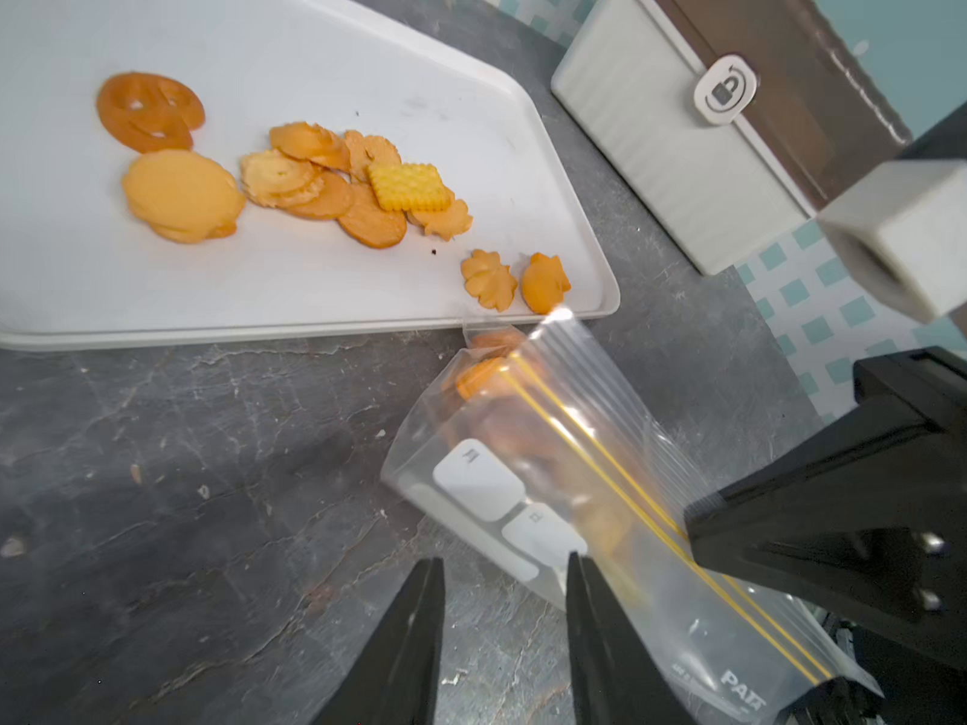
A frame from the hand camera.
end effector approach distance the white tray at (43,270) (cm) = 8.2
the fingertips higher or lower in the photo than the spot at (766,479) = lower
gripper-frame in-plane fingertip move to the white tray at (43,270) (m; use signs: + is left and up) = 0.167, 0.046
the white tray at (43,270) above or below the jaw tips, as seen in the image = above
